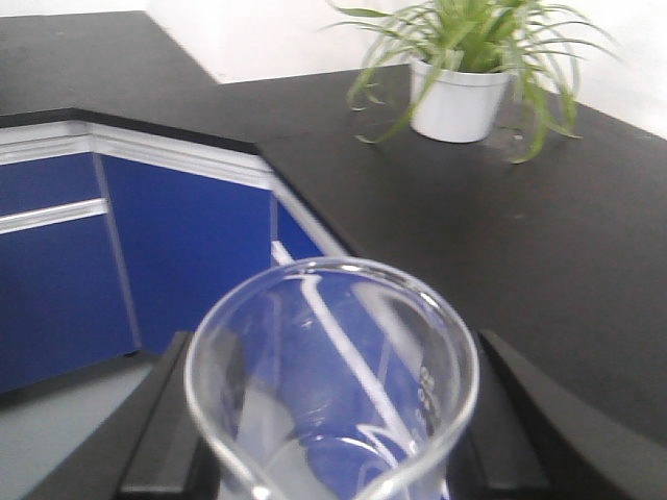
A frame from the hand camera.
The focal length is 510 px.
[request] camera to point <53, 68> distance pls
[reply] Point <53, 68> sits about 1137 millimeters away.
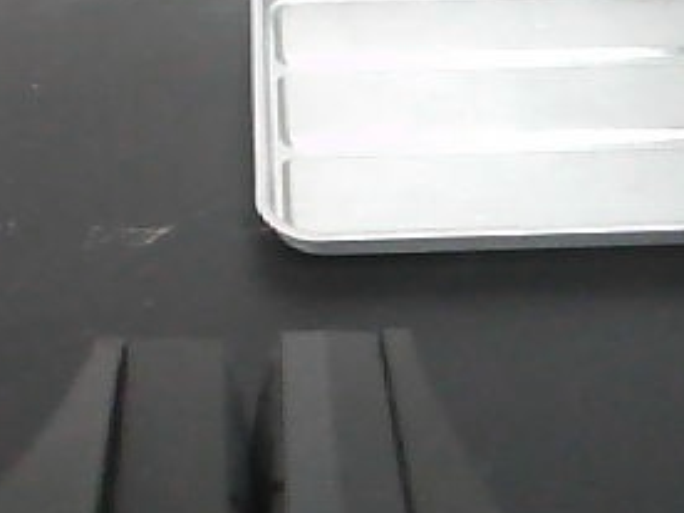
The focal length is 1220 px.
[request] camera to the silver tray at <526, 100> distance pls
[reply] The silver tray at <526, 100> sits about 390 millimeters away.
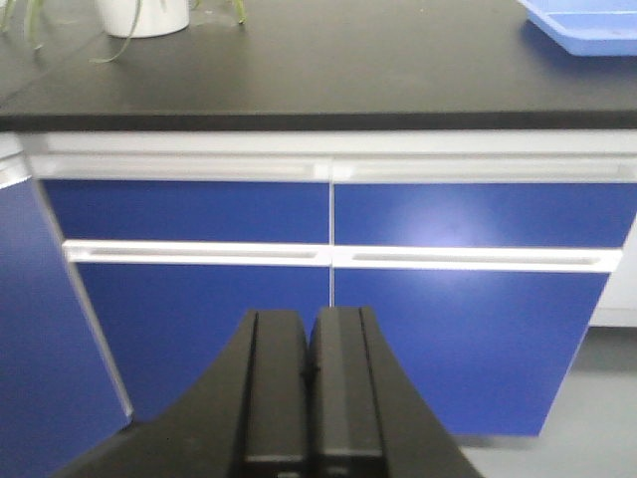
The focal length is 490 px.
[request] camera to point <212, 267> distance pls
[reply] Point <212, 267> sits about 711 millimeters away.
